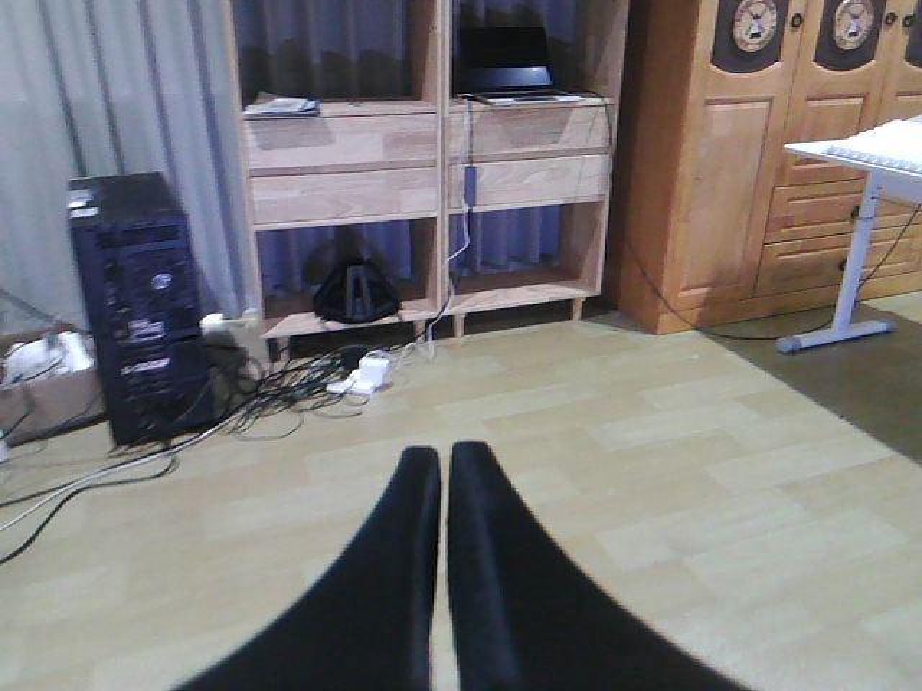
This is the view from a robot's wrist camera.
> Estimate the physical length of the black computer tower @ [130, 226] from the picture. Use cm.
About 71.2 cm.
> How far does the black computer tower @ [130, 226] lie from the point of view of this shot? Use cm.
159.5 cm, roughly.
